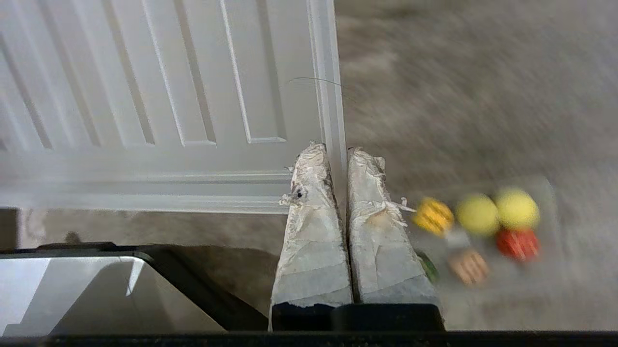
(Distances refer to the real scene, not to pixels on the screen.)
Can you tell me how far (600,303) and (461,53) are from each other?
543mm

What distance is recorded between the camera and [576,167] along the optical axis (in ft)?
1.94

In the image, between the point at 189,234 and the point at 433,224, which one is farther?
the point at 189,234

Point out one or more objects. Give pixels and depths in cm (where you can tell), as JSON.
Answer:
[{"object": "yellow die", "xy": [433, 216], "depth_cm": 54.6}, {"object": "ribbed lid", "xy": [169, 72]}, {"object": "tan die", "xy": [468, 266], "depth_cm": 54.3}, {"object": "red die", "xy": [517, 244], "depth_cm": 54.0}, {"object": "dark green die", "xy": [427, 266]}, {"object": "tennis balls", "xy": [492, 210], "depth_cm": 54.1}]

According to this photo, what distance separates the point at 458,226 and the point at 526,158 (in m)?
0.19

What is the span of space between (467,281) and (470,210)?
0.12 m

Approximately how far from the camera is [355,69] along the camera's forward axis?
2.051 ft

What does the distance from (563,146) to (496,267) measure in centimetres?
26.8

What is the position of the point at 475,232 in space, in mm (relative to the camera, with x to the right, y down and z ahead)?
(293, 99, 549)

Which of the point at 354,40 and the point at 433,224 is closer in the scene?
the point at 433,224

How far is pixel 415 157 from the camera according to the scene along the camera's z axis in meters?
0.61

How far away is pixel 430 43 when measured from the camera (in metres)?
0.62

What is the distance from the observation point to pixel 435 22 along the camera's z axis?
24.47 inches

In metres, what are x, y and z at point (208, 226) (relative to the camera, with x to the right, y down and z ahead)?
(-0.204, 0.100, 0.624)

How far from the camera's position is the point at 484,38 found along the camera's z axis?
614mm

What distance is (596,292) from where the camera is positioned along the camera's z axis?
579mm

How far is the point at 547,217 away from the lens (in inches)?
23.20
